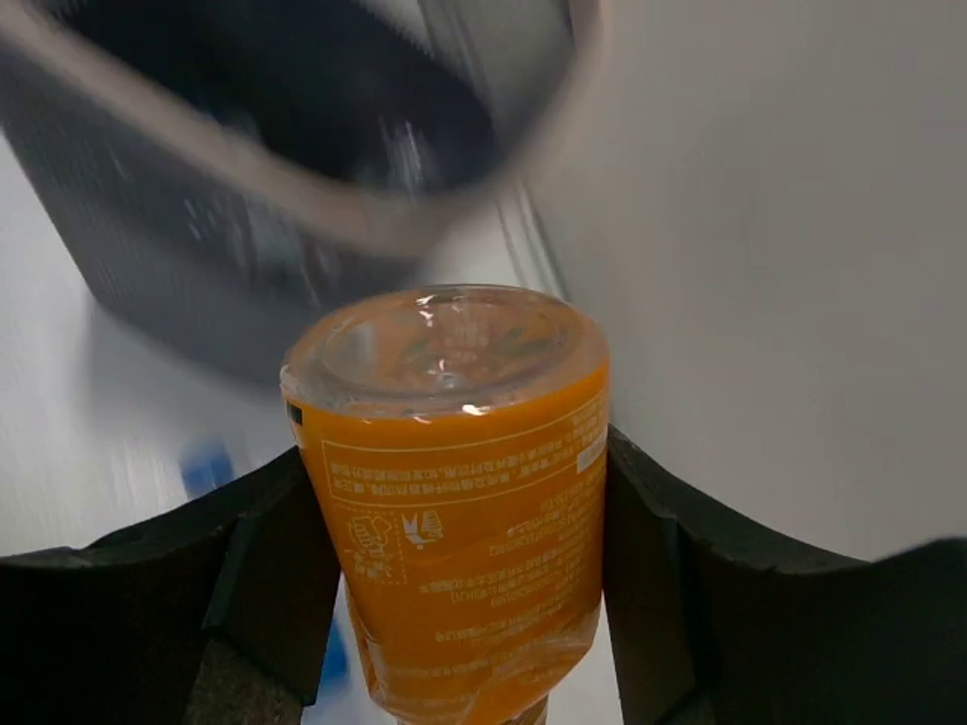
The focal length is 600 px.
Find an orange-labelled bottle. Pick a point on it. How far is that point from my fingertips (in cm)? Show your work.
Where the fingertips would meet: at (473, 434), depth ~ 14.9 cm
Orange-labelled bottle: at (454, 484), depth ~ 8.8 cm
Ahead = object depth - fingertip depth = 8.8 - 14.9 = -6.1 cm
Right of the fingertips ~ 0.0 cm
Down from the fingertips ~ -0.1 cm
Total distance = sqrt(ahead**2 + right**2 + down**2) = sqrt((-6.1)**2 + 0.0**2 + (-0.1)**2) = 6.1 cm
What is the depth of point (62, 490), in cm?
37.1
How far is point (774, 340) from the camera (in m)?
0.417
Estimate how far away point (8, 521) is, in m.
0.356
